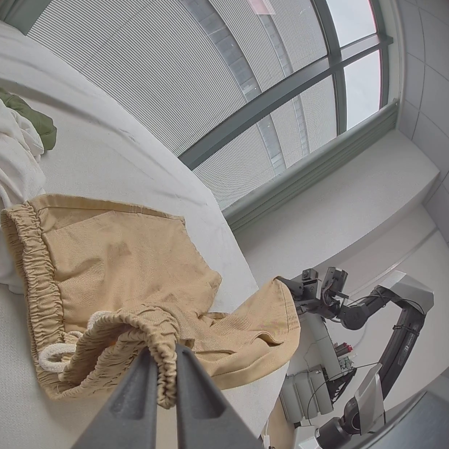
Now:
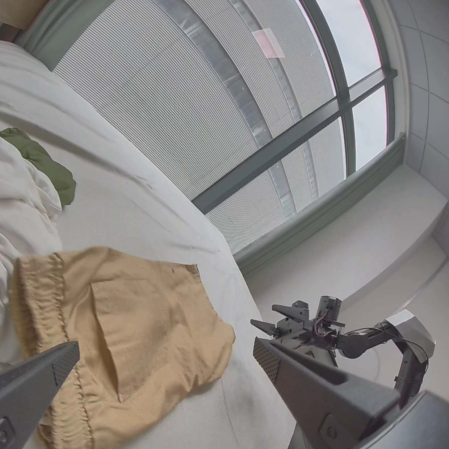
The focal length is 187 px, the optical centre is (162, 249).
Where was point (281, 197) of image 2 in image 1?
[272, 157]
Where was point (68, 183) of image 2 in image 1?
[49, 128]
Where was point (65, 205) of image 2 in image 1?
[47, 150]
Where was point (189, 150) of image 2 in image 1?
[174, 104]
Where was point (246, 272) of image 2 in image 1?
[235, 228]
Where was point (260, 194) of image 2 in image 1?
[248, 149]
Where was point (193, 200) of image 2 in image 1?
[179, 156]
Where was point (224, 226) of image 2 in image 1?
[211, 183]
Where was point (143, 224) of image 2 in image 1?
[126, 171]
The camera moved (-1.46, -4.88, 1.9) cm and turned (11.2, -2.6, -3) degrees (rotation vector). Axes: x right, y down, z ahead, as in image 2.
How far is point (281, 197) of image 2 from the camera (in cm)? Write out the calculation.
Same point in image 1: (272, 157)
Lens distortion: too large to triangulate
Depth by eye ≈ 147.6 cm
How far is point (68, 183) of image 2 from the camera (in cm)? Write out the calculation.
Same point in image 1: (49, 128)
Lens distortion: too large to triangulate
Depth by eye ≈ 25.4 cm
